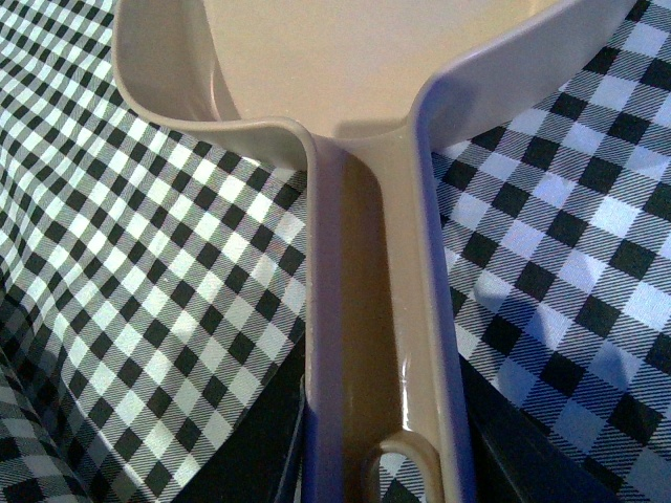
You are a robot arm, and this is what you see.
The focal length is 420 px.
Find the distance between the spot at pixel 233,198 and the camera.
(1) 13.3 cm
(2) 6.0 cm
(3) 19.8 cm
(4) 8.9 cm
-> (3)
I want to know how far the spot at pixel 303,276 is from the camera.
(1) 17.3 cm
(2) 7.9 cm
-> (1)
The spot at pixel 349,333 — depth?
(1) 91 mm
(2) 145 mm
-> (1)
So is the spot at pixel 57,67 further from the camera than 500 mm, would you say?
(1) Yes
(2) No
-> (2)
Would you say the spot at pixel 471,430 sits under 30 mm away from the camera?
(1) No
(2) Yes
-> (1)
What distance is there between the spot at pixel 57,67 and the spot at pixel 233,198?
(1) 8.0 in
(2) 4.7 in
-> (1)
